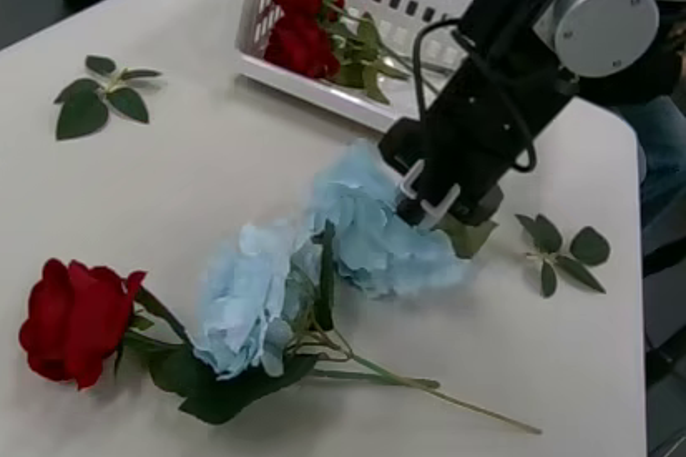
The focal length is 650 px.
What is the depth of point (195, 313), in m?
0.513
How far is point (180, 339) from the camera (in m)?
0.489
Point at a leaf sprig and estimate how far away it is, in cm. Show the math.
Location: (83, 107)
Edge pixels: (60, 93), (149, 115)
Size in pixels = sqrt((149 - 60)^2 + (115 - 93)^2) = 92 px
Real size ≈ 9.1 cm
Distance from the camera = focal length * real size / size in pixels = 650 * 9.1 / 92 = 64.3 cm
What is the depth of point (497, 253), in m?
0.668
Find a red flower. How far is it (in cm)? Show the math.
Location: (72, 321)
Edge pixels: (55, 379), (92, 270)
Size in pixels = sqrt((92 - 55)^2 + (379 - 270)^2) = 115 px
Real size ≈ 7.6 cm
Distance from the camera = focal length * real size / size in pixels = 650 * 7.6 / 115 = 43.0 cm
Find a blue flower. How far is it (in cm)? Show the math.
Location: (369, 236)
Edge pixels: (324, 173), (422, 290)
Size in pixels = sqrt((422 - 324)^2 + (290 - 173)^2) = 153 px
Real size ≈ 13.6 cm
Distance from the camera = focal length * real size / size in pixels = 650 * 13.6 / 153 = 57.8 cm
